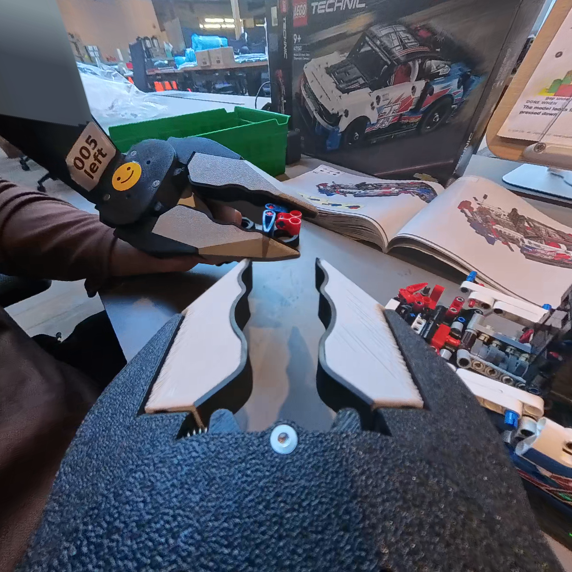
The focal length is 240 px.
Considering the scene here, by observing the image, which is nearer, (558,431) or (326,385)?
(326,385)

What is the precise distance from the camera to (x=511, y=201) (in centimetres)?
32.2

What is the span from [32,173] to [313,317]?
13.337 ft

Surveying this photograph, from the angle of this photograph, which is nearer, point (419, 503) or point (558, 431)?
point (419, 503)

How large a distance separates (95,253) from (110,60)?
592.0 cm

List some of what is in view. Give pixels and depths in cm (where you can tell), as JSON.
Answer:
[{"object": "green bin", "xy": [216, 136]}, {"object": "model", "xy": [483, 340], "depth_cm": 17.5}, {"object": "grey table", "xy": [287, 291], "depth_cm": 26.3}, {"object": "open instruction booklet", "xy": [433, 222], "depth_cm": 28.2}]

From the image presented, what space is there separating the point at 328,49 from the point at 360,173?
8.63 inches

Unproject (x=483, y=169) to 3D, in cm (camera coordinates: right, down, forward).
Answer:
(39.5, -23.3, 48.1)

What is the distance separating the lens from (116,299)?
267 mm

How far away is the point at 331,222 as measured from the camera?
336 millimetres

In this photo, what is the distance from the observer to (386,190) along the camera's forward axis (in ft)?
1.255

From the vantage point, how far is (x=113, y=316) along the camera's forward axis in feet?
0.820

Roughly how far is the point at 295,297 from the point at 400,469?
21.0 centimetres

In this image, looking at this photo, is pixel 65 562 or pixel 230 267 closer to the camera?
pixel 65 562

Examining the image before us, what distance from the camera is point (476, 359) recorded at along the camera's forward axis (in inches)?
6.15

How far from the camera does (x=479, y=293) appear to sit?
0.185 meters

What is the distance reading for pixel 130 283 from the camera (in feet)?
0.938

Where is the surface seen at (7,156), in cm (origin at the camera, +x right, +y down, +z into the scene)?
(-364.2, -169.2, 313.6)
